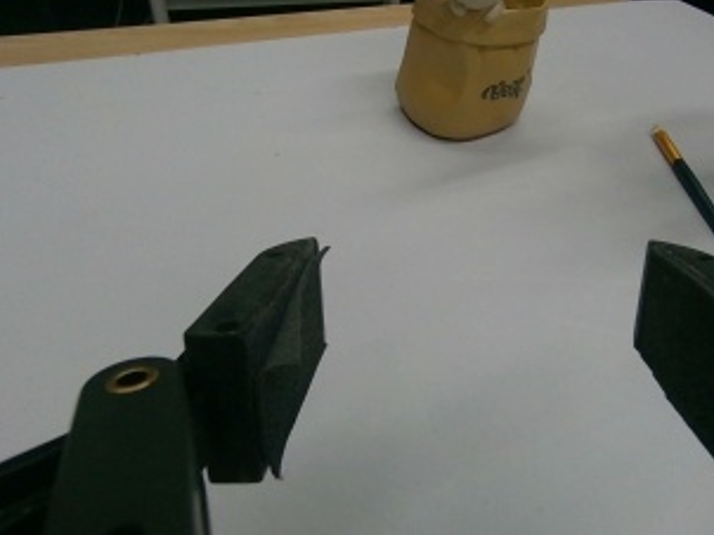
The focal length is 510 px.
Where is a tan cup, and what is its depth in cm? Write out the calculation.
Location: (462, 81)
Edges: (408, 41), (530, 69)
Apparent span = √((530 − 408)² + (69 − 41)²) = 125 px
Physical span ≈ 7.4 cm
Depth = focal length × physical span / apparent span = 510 × 7.4 / 125 = 30.2 cm
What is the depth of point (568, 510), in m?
0.165
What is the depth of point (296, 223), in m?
0.246
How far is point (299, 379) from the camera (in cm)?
8.4
